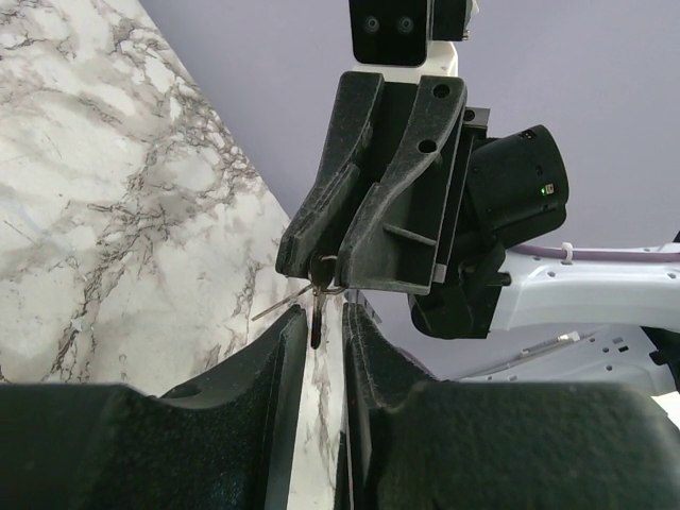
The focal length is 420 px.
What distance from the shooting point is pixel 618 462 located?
1.19 inches

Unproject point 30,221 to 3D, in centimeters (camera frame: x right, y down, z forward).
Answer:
(-19.9, -2.5, 26.2)

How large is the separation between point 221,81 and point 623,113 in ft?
1.764

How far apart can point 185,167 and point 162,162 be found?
34 mm

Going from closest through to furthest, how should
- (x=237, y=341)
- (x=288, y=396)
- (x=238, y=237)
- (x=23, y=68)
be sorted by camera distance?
(x=288, y=396) → (x=23, y=68) → (x=237, y=341) → (x=238, y=237)

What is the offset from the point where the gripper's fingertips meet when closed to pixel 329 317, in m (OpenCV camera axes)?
(-0.013, 0.065, 0.466)

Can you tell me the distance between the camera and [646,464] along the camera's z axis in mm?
30

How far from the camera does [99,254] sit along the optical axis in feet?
0.980

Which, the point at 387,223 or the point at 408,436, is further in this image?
the point at 387,223

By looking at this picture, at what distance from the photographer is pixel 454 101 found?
18.1 cm

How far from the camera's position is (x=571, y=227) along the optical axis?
63.3 cm

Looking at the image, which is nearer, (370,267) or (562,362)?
(370,267)

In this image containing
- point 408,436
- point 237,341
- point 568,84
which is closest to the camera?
point 408,436

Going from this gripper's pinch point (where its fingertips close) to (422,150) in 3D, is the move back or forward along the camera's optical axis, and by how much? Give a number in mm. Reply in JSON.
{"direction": "forward", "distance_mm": 25}

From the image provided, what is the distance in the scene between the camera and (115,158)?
35.2 centimetres

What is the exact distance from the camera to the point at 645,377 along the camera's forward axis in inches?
14.29

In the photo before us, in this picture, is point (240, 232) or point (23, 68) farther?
point (240, 232)

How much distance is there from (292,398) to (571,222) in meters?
0.642

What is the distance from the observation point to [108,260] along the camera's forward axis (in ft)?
0.996

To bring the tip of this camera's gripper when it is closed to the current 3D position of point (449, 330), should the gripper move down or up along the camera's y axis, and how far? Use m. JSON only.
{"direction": "down", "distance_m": 0.034}

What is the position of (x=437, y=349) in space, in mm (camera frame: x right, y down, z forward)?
(181, 172, 809)

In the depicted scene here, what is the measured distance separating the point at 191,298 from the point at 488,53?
1.512 feet

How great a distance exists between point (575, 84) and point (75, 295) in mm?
596

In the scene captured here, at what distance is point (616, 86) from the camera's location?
1.731 ft

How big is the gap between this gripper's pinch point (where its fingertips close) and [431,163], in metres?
0.082

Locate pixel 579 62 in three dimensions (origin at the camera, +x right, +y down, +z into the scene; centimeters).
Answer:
(29.6, -25.0, 51.8)

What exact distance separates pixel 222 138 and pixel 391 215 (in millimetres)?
447
